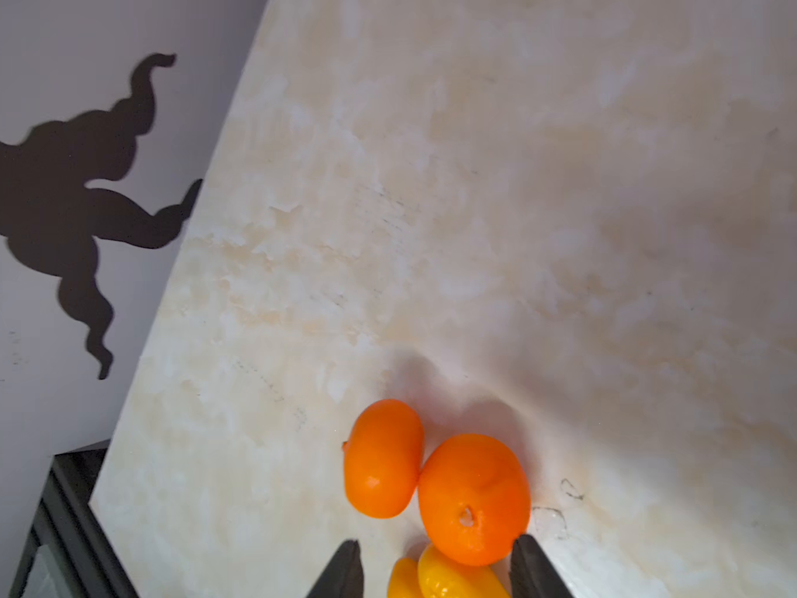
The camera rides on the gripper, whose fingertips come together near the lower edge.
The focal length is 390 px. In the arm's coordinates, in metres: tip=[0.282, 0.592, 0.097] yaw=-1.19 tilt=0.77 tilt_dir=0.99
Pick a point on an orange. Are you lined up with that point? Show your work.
Orange: at (472, 491)
Going straight down, the gripper lands at: (499, 508)
Error right in the picture ≈ -0.009 m
Error up in the picture ≈ 0.005 m
Picture right, in the arm's axes = (cos(yaw), sin(yaw)) = (cos(-1.19), sin(-1.19)) = (0.372, -0.928)
Picture up, in the arm's axes = (-sin(yaw), cos(yaw)) = (0.928, 0.372)
Move = error right * picture right + error up * picture up = -0.009 * (0.372, -0.928) + 0.005 * (0.928, 0.372) = (0.001, 0.010) m
New position = tip + move = (0.282, 0.592) + (0.001, 0.010) = (0.283, 0.602) m
Length of the move = sqrt(0.001^2 + 0.010^2) = 0.010 m
Lined up (within 0.02 m)? 0.010 < 0.02, so yes
